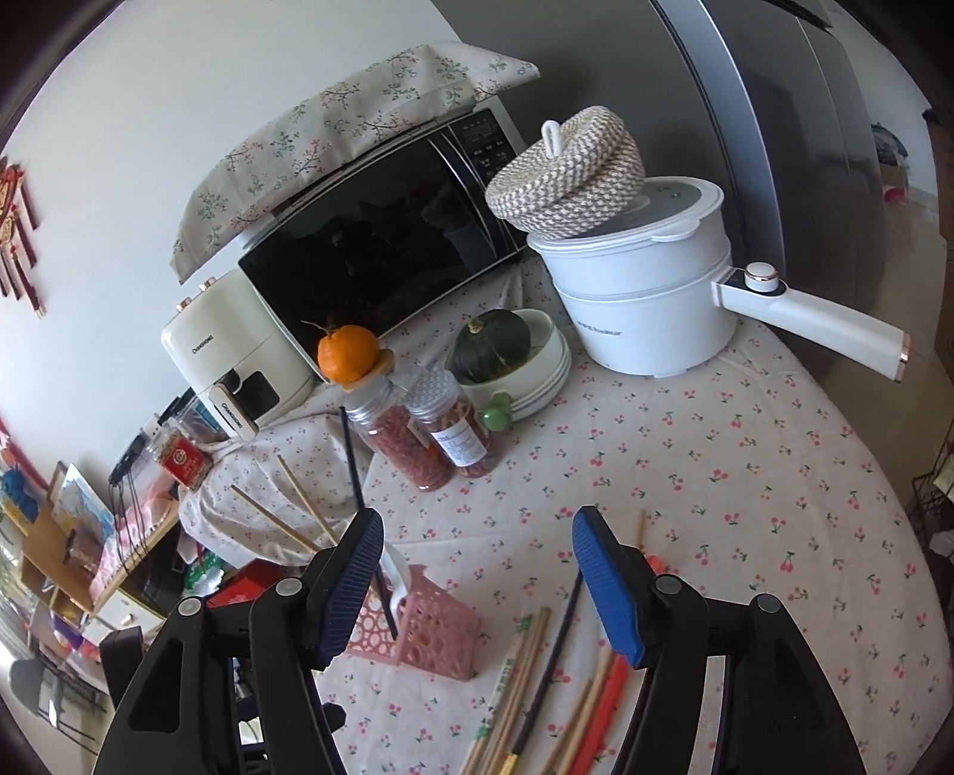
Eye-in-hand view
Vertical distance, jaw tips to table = 19 cm.
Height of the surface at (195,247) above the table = 42 cm.
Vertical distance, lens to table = 29 cm.
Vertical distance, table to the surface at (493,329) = 11 cm.
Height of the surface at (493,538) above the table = 0 cm.
